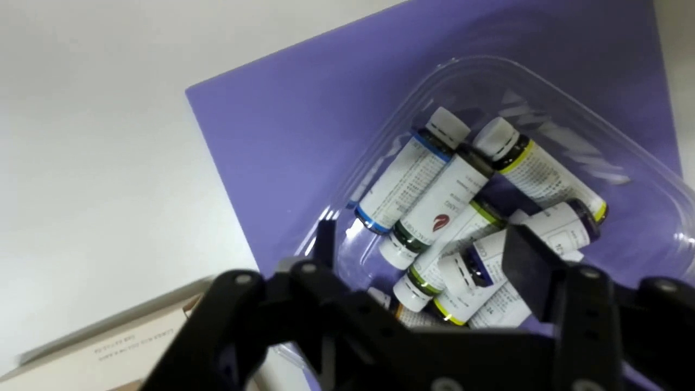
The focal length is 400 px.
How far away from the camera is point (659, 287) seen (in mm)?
112

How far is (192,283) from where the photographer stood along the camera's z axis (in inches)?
10.97

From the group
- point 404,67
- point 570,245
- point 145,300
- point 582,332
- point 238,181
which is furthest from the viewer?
point 145,300

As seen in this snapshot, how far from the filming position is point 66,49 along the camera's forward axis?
0.243 m

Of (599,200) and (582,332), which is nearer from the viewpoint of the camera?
(582,332)

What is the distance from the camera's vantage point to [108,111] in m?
0.251

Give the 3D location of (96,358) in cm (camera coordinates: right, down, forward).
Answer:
(-17.1, 10.9, 27.0)

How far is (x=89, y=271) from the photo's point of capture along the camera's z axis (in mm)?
285

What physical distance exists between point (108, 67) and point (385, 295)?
0.729ft

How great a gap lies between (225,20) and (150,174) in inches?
4.29

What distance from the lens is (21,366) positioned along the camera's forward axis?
301mm

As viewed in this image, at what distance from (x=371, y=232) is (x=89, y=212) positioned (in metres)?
0.192

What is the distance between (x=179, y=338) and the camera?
9.0cm

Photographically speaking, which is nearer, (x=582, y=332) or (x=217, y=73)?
(x=582, y=332)

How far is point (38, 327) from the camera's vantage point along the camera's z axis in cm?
30.3

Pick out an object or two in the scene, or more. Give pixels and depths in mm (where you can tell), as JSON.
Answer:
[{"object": "clear plastic bowl", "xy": [595, 120]}, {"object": "tray", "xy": [136, 348], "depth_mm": 263}]

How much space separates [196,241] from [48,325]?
5.68 inches

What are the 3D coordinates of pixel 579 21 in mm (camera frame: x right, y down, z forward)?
(122, -95, 213)
